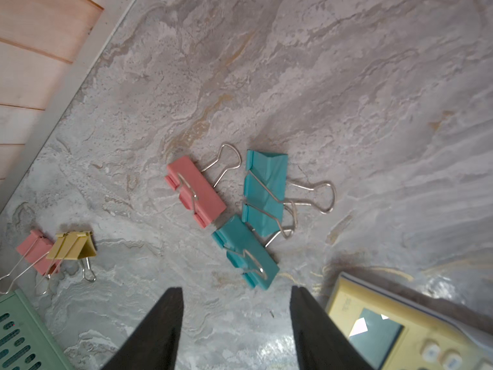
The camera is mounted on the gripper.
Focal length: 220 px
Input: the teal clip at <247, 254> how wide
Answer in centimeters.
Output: 2.6 cm
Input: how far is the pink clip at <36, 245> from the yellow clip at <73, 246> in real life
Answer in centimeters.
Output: 7.3 cm
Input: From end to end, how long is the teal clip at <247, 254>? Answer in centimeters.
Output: 5.2 cm
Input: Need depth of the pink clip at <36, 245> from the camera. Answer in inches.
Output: 10.0 in
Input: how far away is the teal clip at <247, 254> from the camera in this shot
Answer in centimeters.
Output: 15.7 cm
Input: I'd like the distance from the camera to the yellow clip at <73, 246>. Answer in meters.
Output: 0.225 m
